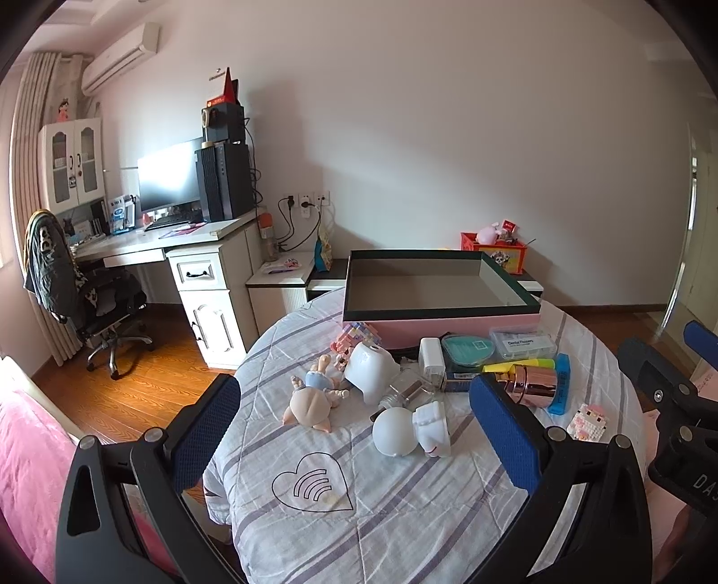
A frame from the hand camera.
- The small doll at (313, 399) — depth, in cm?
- about 24.6 centimetres
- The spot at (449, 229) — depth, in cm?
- about 144.8 centimetres
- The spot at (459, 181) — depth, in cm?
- about 132.7 centimetres
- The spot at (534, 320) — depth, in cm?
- about 33.2 centimetres
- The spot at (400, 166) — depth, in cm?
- about 132.3 centimetres
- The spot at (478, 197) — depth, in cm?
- about 135.2 centimetres
